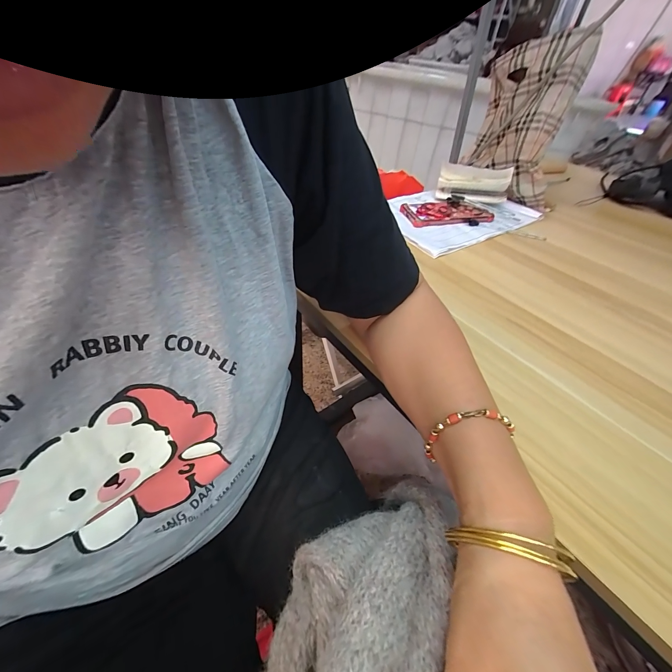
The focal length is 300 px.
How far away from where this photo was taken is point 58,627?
0.772ft

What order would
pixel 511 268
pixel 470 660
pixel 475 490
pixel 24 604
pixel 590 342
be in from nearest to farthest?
pixel 470 660, pixel 475 490, pixel 24 604, pixel 590 342, pixel 511 268

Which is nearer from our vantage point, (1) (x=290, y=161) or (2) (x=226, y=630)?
(1) (x=290, y=161)

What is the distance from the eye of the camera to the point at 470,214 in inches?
22.28

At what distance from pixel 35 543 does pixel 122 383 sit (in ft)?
0.311

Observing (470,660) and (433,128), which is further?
(433,128)

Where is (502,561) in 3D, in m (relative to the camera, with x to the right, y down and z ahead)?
(0.081, 0.110, 0.146)

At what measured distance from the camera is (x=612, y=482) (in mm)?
239

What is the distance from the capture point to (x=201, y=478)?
23.7cm

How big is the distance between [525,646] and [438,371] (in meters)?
0.145

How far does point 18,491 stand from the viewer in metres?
0.144

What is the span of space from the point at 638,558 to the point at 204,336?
0.328 metres

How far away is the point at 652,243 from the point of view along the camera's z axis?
1.809ft

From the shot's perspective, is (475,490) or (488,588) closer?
(488,588)

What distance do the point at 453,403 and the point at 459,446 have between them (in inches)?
1.12

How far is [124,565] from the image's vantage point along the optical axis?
230 mm

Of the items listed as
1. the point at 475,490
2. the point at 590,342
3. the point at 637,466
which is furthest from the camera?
the point at 590,342

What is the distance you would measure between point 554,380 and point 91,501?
0.401m

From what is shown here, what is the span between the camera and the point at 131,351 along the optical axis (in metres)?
0.164

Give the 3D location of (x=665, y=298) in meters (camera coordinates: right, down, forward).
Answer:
(0.490, -0.057, 0.447)

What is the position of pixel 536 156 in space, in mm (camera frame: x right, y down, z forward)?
(366, -329, 549)

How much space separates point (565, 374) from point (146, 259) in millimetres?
390

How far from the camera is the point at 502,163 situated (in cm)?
60.9
